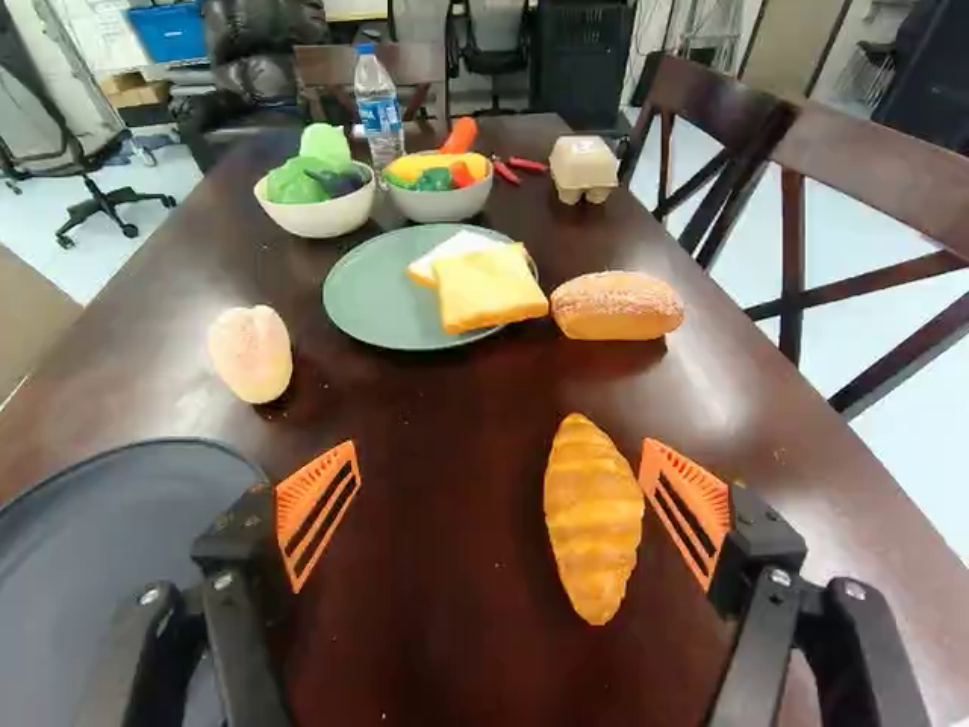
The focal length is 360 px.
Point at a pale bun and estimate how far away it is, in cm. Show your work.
Position in the image: (249, 353)
Edge pixels: (246, 307), (255, 404)
Span in the image = √((255 − 246)² + (404 − 307)²) = 97 px
Physical span ≈ 9.2 cm
Depth = focal length × physical span / span in the image = 360 × 9.2 / 97 = 34.1 cm
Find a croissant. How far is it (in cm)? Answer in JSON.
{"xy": [595, 514], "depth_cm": 22.2}
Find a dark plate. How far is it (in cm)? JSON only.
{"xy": [108, 532], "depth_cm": 25.3}
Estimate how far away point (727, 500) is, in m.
0.13
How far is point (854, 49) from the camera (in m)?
3.44
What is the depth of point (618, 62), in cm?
260.8
